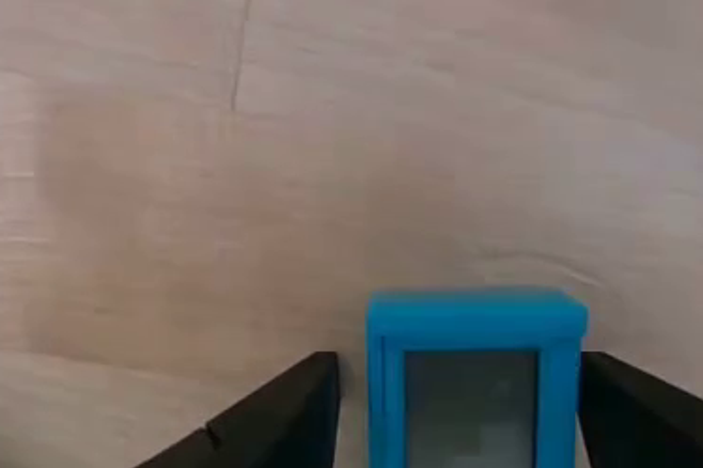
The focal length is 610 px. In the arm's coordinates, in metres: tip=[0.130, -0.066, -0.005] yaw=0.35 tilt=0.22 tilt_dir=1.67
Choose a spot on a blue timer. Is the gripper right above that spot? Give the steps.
Blue timer: pixel (474, 448)
Where the gripper would land: (456, 375)
Error right in the picture ≈ 0.001 m
Error up in the picture ≈ -0.009 m
Picture right, in the arm's axes = (cos(yaw), sin(yaw)) = (cos(0.35), sin(0.35)) = (0.939, 0.343)
Picture up, in the arm's axes = (-sin(yaw), cos(yaw)) = (-0.343, 0.939)
Move = error right * picture right + error up * picture up = 0.001 * (0.939, 0.343) + (-0.009) * (-0.343, 0.939) = (0.004, -0.008) m
Target = tip + move = (0.130, -0.066) + (0.004, -0.008) = (0.134, -0.074) m
Distance to move = sqrt(0.004^2 + (-0.008)^2) = 0.009 m
Lined up (within 0.02 m)? 0.009 < 0.02, so yes
